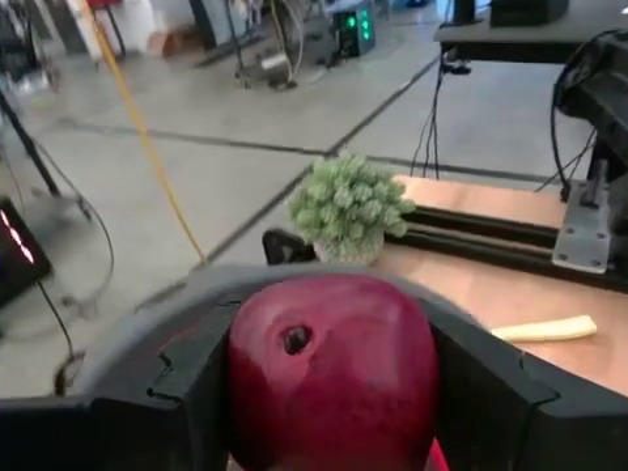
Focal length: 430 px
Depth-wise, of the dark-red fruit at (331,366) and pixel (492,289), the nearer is the dark-red fruit at (331,366).
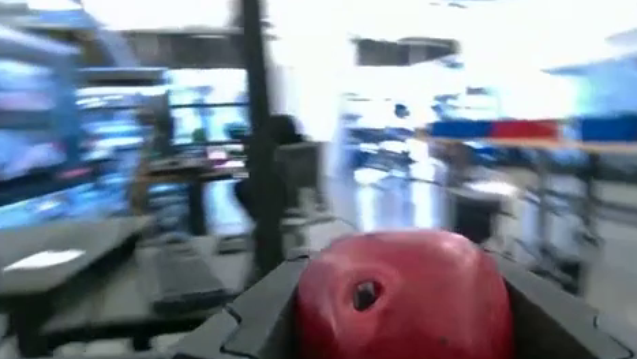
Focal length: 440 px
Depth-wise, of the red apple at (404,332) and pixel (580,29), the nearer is the red apple at (404,332).
